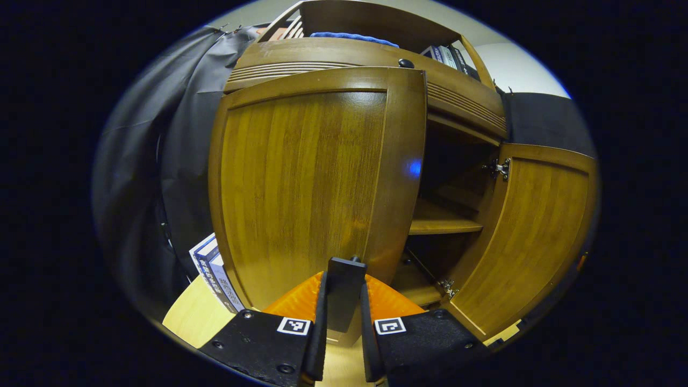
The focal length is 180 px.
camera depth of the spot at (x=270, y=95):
99mm
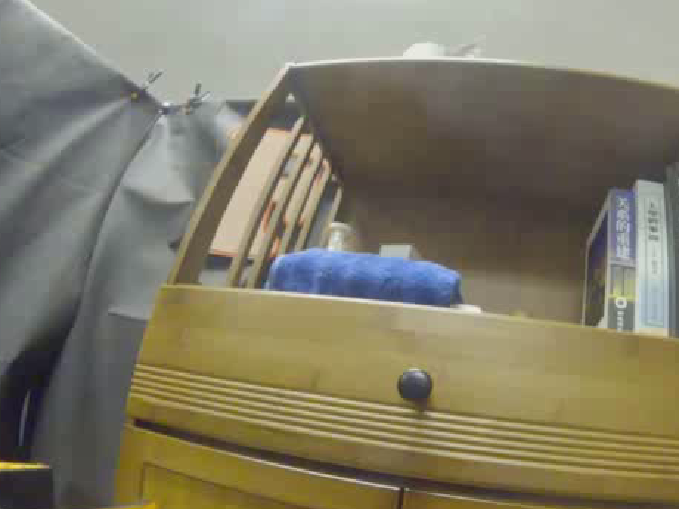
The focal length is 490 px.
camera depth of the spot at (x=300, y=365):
376mm
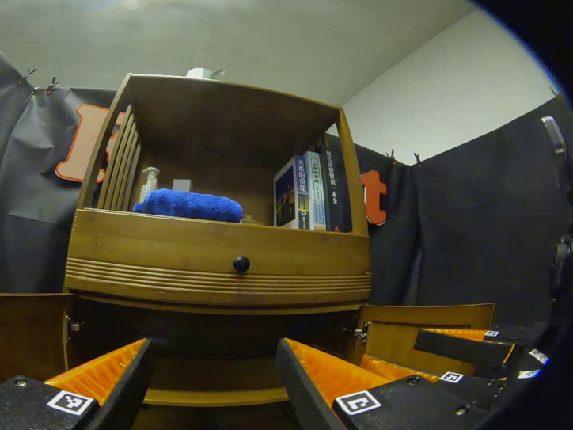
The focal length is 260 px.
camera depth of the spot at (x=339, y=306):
287mm
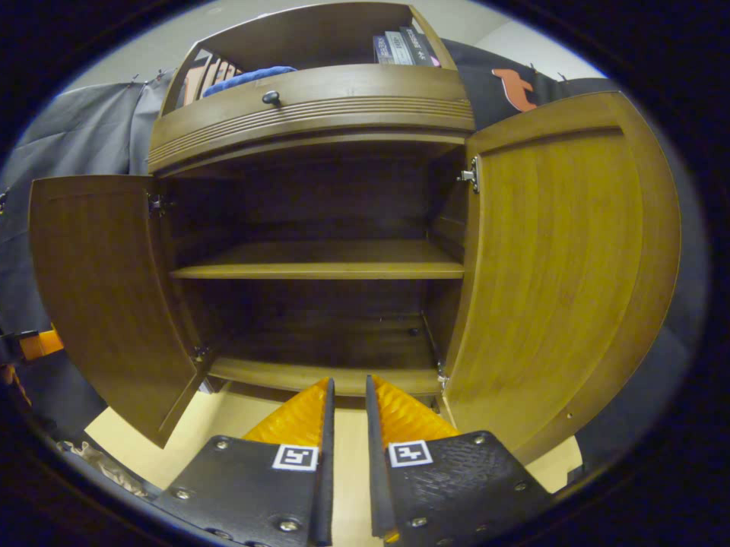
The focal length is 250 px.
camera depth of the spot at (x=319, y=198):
593mm
